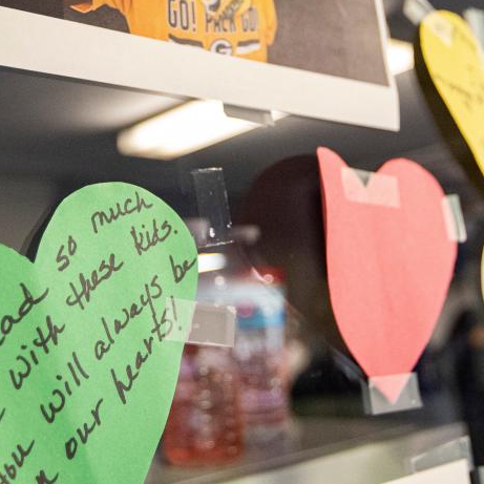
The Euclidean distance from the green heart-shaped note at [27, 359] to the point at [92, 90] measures 0.16 m.
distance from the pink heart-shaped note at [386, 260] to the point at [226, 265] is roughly 0.14 m
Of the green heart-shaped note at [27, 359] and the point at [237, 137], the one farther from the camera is the point at [237, 137].
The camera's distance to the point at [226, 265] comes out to 0.64 m.
